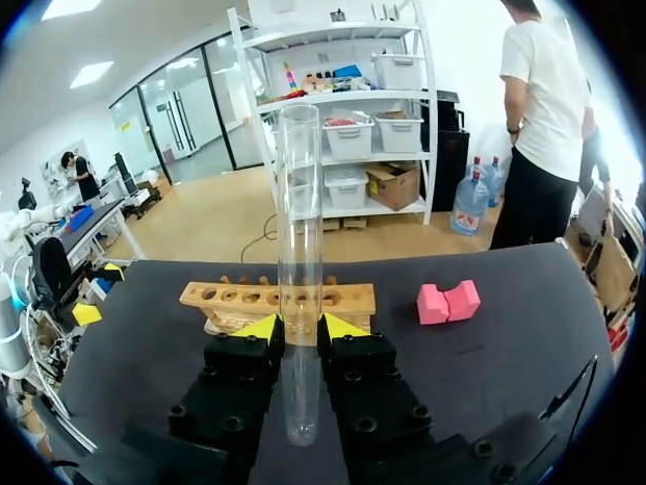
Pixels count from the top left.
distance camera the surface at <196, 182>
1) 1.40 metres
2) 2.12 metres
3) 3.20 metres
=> 3)
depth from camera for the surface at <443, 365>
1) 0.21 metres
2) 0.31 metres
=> 1)
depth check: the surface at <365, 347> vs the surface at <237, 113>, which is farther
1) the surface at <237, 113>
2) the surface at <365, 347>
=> 1)
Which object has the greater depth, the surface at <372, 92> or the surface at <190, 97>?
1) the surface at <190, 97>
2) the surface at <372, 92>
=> 1)
